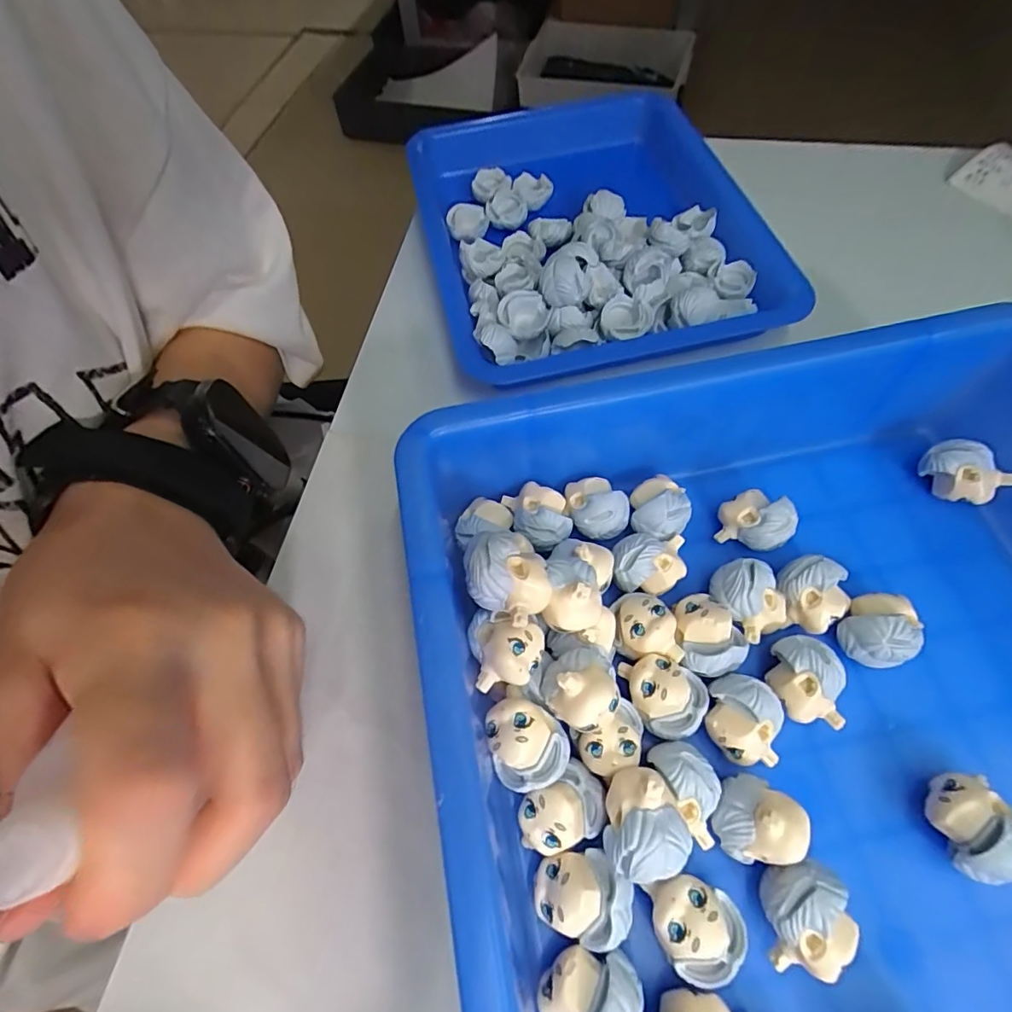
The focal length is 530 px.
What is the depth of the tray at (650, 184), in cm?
30.6
